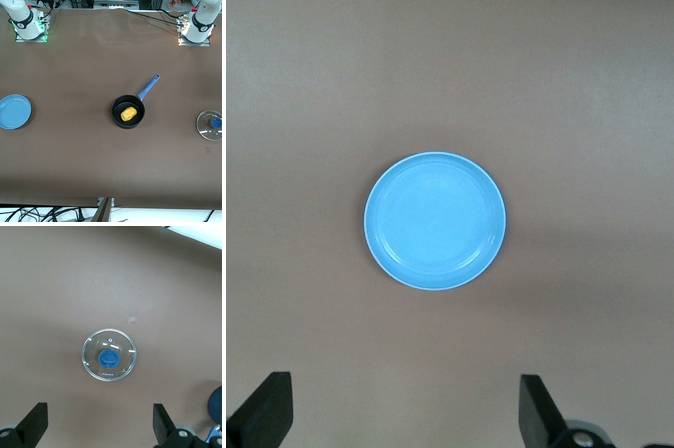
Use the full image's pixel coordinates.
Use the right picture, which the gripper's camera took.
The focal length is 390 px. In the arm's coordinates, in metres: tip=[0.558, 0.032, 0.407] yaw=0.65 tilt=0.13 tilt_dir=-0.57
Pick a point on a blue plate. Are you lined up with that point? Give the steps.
Blue plate: pixel (435, 220)
Going straight down, the gripper lands at: (412, 217)
Gap right in the image ≈ 0.033 m
Gap up in the image ≈ -0.005 m
Image right, in the arm's axes = (cos(yaw), sin(yaw)) = (cos(0.65), sin(0.65)) = (0.796, 0.605)
Image up, in the arm's axes = (-sin(yaw), cos(yaw)) = (-0.605, 0.796)
Move = gap right * image right + gap up * image up = 0.033 * (0.796, 0.605) + (-0.005) * (-0.605, 0.796) = (0.029, 0.016) m
New position = tip + move = (0.558, 0.032) + (0.029, 0.016) = (0.587, 0.048) m
Length of the move = sqrt(0.029^2 + 0.016^2) = 0.033 m
Lined up (within 0.02 m)? 0.033 >= 0.02, so no
